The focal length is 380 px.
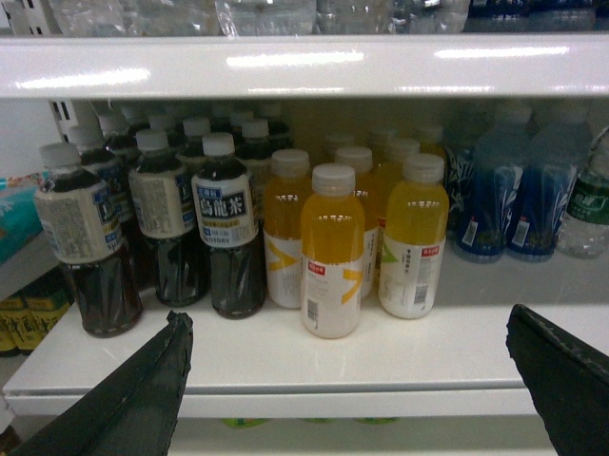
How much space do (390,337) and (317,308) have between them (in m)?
0.093

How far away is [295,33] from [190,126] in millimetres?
189

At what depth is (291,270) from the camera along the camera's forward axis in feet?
1.386

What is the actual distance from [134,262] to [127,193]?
84 mm

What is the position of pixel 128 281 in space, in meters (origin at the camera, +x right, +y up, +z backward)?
(-0.199, -0.049, -0.412)

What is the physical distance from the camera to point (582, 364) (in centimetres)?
7.5

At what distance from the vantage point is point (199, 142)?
44.1cm

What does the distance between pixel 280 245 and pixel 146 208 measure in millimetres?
146

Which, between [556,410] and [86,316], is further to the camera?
[86,316]

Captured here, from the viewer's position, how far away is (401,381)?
0.369 meters

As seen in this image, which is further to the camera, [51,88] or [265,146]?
[265,146]

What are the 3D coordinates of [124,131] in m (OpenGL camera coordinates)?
(-0.236, 0.133, -0.476)

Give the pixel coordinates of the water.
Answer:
(590, 201)

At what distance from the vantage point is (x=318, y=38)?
0.223 m

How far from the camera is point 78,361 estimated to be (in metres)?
0.393

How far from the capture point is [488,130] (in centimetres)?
51.6

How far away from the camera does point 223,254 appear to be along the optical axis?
39.8cm

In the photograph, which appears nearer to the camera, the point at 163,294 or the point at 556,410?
the point at 556,410
